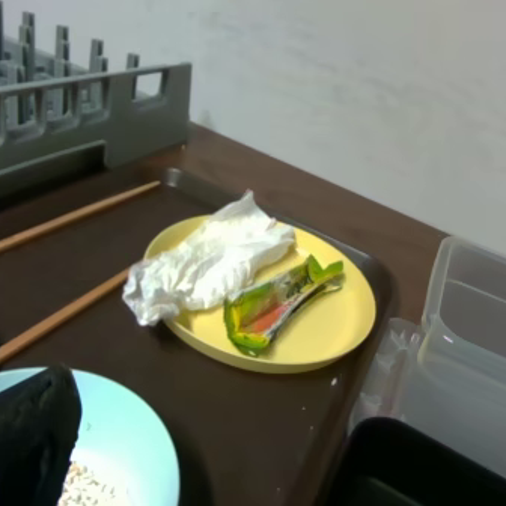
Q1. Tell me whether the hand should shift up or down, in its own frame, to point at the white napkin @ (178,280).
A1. down

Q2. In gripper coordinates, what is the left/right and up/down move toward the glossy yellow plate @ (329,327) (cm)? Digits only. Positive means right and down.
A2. 1.0, 15.2

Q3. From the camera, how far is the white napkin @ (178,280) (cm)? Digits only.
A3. 35.2

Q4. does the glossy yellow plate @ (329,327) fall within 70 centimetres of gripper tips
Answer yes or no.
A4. Yes

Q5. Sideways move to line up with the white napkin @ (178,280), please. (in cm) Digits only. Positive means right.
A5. -9.9

